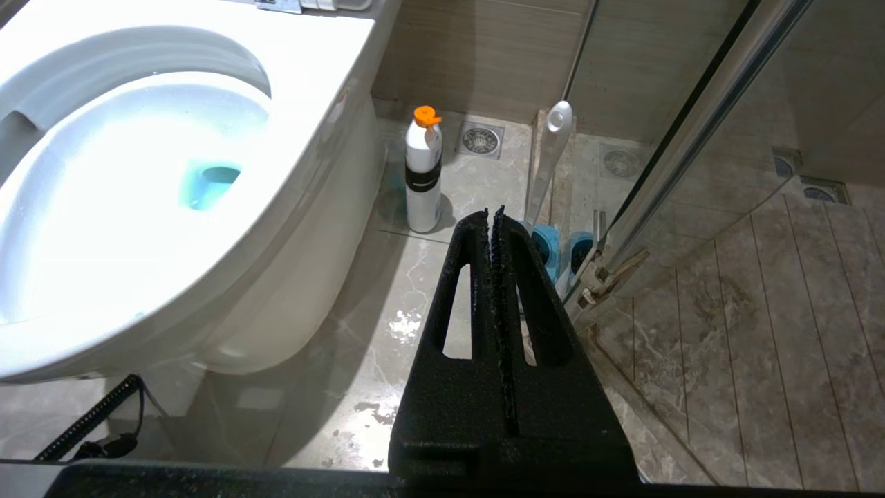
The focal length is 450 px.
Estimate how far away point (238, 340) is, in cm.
60.5
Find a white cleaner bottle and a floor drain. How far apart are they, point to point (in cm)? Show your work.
White cleaner bottle: pixel (422, 135), depth ≈ 67.1 cm
Floor drain: pixel (480, 135), depth ≈ 101.8 cm
Gap in the image plane ≈ 14.5 cm
Depth gap = 101.8 − 67.1 = 34.7 cm
Total distance = √(gap in the image plane² + depth gap²) = √(14.5² + 34.7²) = 37.6 cm
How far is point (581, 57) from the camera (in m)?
0.850
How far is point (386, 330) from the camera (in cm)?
76.2
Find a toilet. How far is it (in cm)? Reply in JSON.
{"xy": [191, 161], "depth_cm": 62.1}
